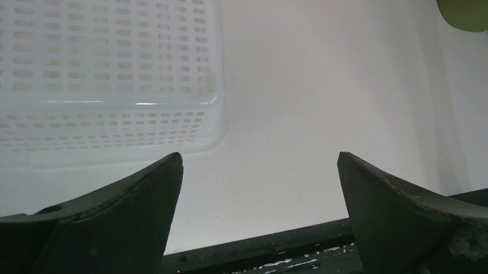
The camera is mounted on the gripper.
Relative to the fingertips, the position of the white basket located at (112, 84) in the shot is higher.
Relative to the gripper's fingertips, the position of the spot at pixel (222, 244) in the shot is lower.
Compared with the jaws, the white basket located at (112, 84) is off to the left.
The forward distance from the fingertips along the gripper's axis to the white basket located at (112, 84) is 7.5 cm.
